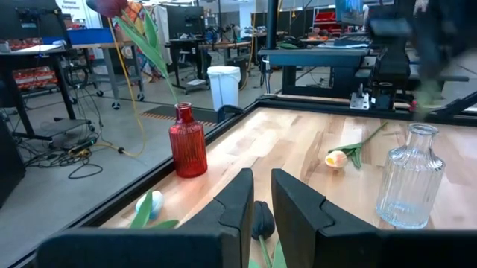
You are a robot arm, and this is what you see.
Assuming x increases rightward, does the leaf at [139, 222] have a smaller x-coordinate than the image's centre pixel?
yes

To slide the leaf to the horizontal centre of the photo, which way should it move, left or right?
right

Would a rule saying the gripper must be to the right of the red vase, in the camera's view, be satisfied?
yes

If someone wants the gripper to touch the red vase, which way, left or right, should they move it in the camera's view?
left

